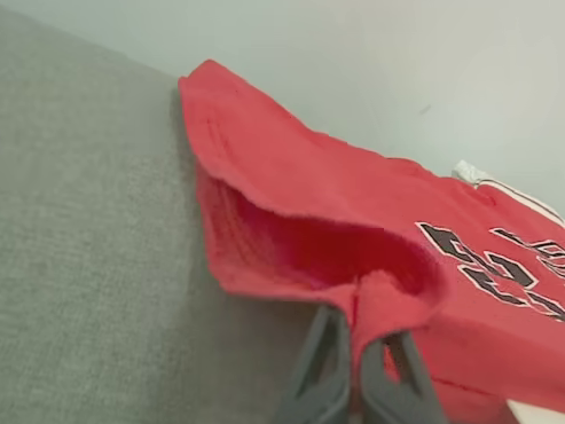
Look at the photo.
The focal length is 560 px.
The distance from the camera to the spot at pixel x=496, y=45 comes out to 0.529 metres.
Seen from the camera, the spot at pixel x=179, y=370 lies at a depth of 0.186 metres.
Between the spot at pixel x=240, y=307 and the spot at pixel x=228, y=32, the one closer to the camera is the spot at pixel x=240, y=307.
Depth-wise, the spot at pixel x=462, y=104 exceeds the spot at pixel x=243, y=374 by 0.366 metres.
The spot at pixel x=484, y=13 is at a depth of 0.513 metres.
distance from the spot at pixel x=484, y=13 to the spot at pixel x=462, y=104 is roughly 0.087 metres
